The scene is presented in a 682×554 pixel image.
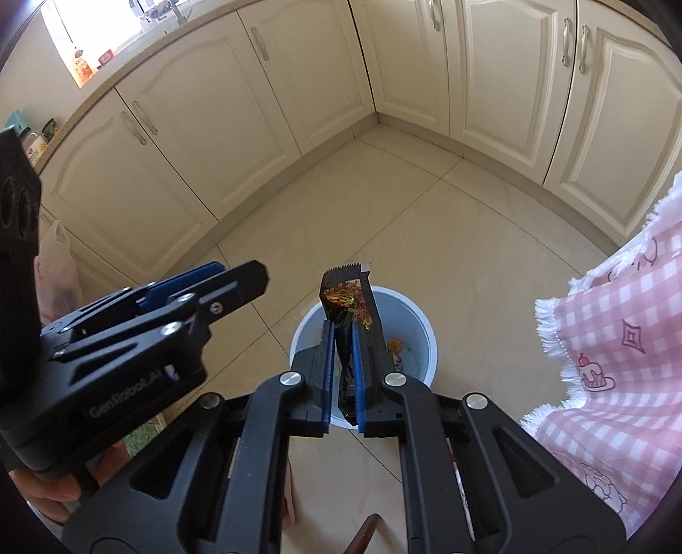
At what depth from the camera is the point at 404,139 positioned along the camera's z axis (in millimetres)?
1069

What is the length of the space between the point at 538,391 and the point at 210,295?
2.412 ft

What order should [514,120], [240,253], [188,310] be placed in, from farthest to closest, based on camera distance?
[240,253]
[514,120]
[188,310]

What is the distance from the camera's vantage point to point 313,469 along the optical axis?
0.514 meters

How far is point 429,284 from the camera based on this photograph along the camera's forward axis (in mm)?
707

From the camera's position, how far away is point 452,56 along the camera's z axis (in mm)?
583

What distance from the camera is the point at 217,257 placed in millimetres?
966

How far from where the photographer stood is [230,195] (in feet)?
2.997

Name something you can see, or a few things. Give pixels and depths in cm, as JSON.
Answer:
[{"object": "dark snack wrapper", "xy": [348, 315], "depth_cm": 12.4}, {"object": "pale blue bin", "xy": [422, 324], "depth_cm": 40.5}]

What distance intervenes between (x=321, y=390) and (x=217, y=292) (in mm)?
59

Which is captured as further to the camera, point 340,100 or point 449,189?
point 340,100

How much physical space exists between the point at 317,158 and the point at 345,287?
1.070m

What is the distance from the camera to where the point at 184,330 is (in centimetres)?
6.2

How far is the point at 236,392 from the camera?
26.38 inches

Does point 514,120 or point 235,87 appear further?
point 235,87

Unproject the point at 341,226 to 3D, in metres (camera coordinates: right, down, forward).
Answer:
(-0.004, -0.123, 0.888)

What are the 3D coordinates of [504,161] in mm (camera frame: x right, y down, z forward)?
(567, -356, 749)

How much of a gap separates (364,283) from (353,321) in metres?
0.025
